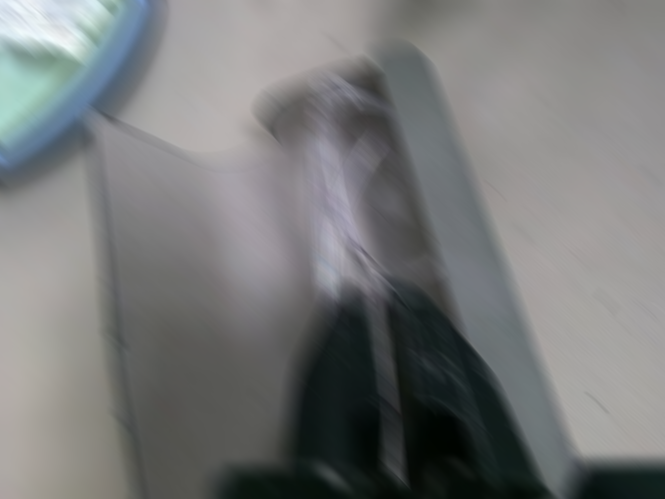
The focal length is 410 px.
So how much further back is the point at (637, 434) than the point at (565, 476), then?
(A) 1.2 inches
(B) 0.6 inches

A

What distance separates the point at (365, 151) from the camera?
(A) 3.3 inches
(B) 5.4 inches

B

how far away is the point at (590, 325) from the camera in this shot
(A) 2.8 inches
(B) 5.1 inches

B

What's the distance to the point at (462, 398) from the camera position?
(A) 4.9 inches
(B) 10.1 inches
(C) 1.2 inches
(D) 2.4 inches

D

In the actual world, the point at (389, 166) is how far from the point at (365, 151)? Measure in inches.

0.4 inches

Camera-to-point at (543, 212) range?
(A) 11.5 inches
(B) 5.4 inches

B

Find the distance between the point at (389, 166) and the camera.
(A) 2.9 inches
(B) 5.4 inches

B

